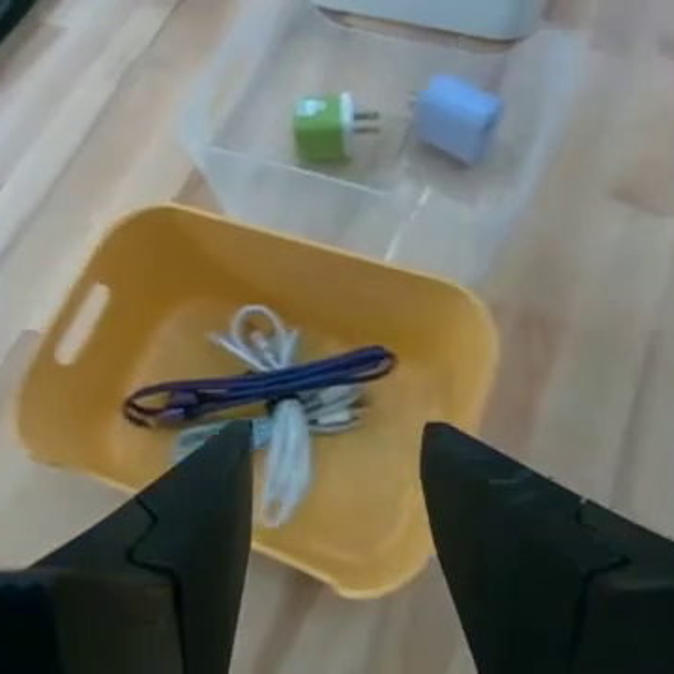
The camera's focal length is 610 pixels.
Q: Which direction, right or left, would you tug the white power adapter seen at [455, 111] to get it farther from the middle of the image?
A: right
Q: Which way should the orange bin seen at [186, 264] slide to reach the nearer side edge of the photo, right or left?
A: left
